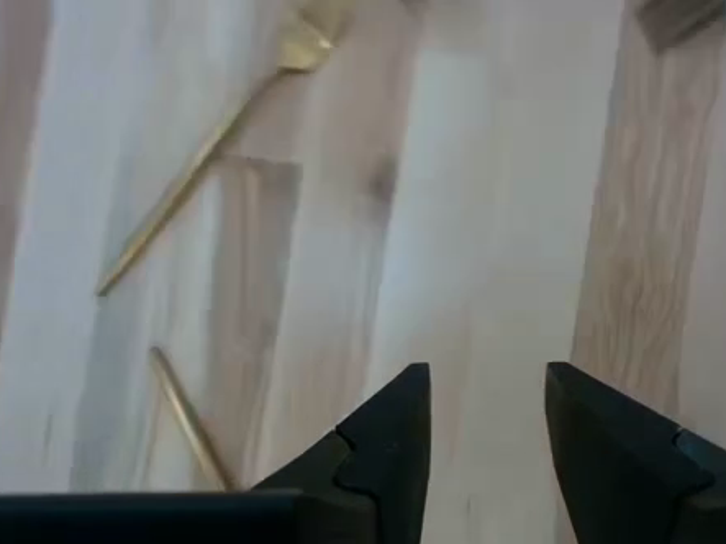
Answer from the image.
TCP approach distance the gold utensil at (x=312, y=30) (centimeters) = 17.2
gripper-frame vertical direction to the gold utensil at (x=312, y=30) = up
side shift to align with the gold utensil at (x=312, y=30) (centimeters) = left by 6.9
